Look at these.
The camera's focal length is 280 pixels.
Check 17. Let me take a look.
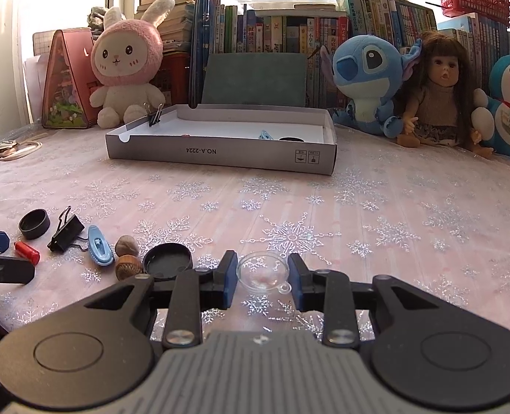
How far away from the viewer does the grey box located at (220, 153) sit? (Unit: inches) 12.1 inches
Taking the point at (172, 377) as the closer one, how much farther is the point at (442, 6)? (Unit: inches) 15.3 inches
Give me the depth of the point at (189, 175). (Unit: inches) 11.6 inches
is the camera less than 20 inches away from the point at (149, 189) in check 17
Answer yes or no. yes
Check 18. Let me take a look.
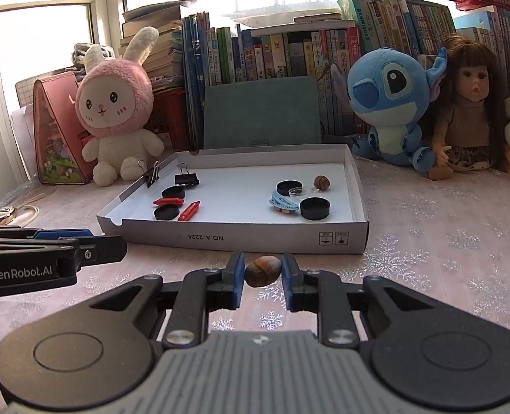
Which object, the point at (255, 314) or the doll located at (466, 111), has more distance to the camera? the doll located at (466, 111)
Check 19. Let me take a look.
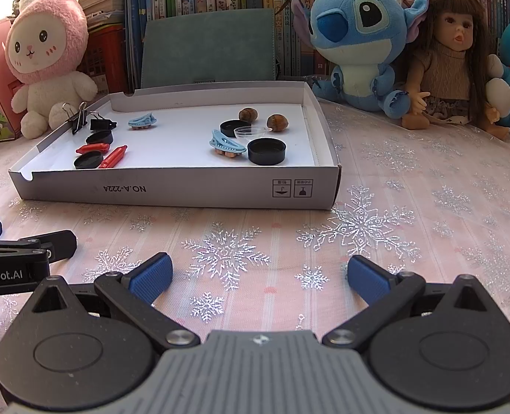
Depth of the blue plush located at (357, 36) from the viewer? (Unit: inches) 10.6 inches
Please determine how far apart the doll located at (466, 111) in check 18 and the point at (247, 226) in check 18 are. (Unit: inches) 15.4 inches
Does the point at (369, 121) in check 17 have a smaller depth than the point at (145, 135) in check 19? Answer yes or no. no
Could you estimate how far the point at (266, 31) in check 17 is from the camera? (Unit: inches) 20.8 inches
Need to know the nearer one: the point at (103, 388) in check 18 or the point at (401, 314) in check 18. the point at (103, 388) in check 18
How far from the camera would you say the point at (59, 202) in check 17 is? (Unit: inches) 9.6 inches
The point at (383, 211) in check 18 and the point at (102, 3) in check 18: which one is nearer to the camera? the point at (383, 211) in check 18
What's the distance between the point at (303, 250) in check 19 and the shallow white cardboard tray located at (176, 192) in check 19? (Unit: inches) 3.7 inches
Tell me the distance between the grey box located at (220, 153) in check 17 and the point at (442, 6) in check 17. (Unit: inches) 27.0 inches
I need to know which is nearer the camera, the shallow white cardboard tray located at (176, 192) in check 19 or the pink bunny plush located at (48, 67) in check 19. the shallow white cardboard tray
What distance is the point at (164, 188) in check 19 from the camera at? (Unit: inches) 7.3 inches
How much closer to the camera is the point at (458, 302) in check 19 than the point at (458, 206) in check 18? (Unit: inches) 8.2 inches
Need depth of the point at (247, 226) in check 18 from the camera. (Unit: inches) 9.7 inches
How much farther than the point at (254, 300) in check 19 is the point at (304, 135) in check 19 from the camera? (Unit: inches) 5.4 inches
